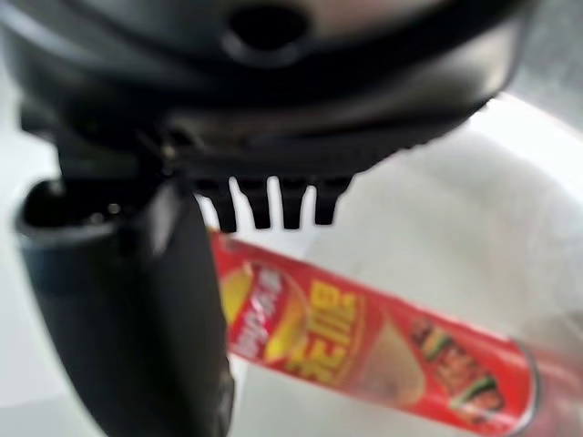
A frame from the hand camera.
Input: How far apart, point to point, are the point at (x=474, y=389) and the point at (x=535, y=403) (inches)? Round it. Format: JSON
Output: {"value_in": 1}
Input: How far apart, point to point, are the point at (x=293, y=363) and the point at (x=76, y=229) (inches)? Round it. Format: JSON
Output: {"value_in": 4}
Input: How far apart, point to point, are the point at (x=82, y=276) and the point at (x=228, y=288) (inches)? Round it. Format: JSON
Output: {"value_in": 3}
Input: depth check: the point at (x=76, y=229) vs the point at (x=228, y=288), which is farther
Format: JSON
Output: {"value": "point at (x=228, y=288)"}
Input: ok so the point at (x=82, y=276) and the point at (x=535, y=403), which one is further away from the camera in this shot
Format: JSON
Output: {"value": "point at (x=535, y=403)"}
Input: Find the distance between the point at (x=474, y=389) and the camera. Use inches. Round it. Format: JSON
Output: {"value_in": 5}
Input: Report the depth value at the point at (x=293, y=363). Use inches. Round it. Format: JSON
Output: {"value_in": 5}
